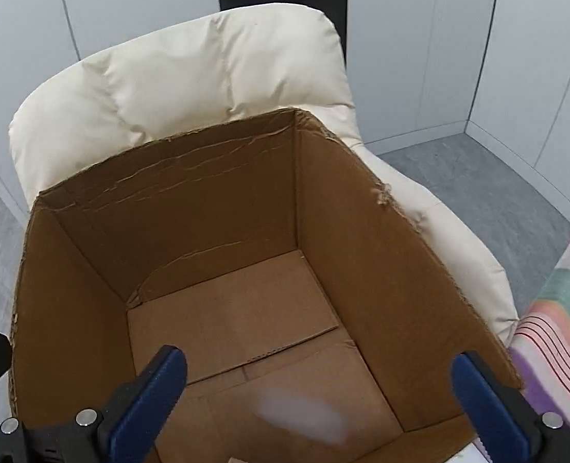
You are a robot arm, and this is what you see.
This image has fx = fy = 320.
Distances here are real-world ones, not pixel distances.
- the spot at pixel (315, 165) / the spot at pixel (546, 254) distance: 109.7 centimetres
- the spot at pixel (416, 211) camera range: 33.4 centimetres
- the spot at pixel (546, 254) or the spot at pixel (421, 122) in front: the spot at pixel (546, 254)
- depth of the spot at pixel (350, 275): 30.0 centimetres
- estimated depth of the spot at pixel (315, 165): 29.4 centimetres
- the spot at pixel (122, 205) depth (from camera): 29.8 centimetres
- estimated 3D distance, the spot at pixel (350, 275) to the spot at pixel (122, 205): 24.3 centimetres
